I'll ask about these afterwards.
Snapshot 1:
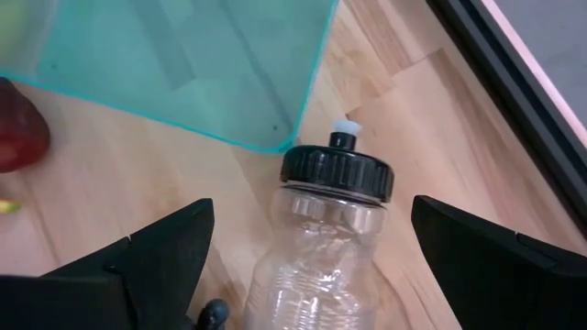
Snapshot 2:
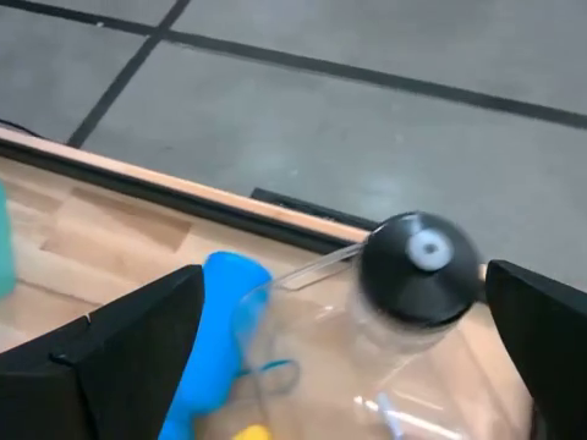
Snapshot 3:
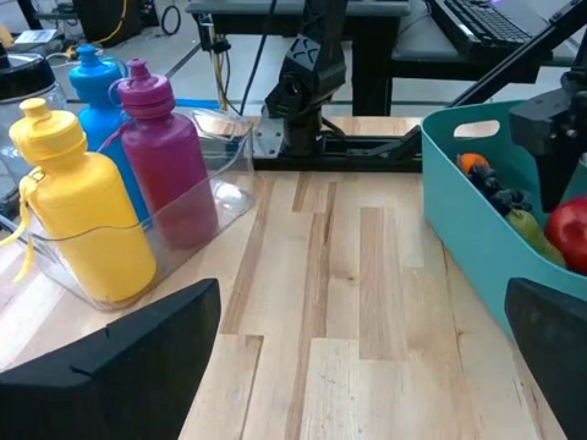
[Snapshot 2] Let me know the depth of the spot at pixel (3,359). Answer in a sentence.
Measured from the camera, the spot at pixel (3,359) is 6.3 cm away.
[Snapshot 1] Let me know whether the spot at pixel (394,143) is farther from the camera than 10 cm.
Yep
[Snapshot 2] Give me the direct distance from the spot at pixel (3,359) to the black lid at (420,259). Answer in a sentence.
In the real scene, the spot at pixel (3,359) and the black lid at (420,259) are separated by 21.9 cm, point to point.
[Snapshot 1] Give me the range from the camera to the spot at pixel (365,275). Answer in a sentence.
The spot at pixel (365,275) appears at a camera distance of 16.1 cm.
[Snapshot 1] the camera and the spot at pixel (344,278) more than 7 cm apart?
Yep
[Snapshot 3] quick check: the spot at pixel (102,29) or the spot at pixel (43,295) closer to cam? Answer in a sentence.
Looking at the spot at pixel (102,29) and the spot at pixel (43,295), what sits nearer the lens is the spot at pixel (43,295).
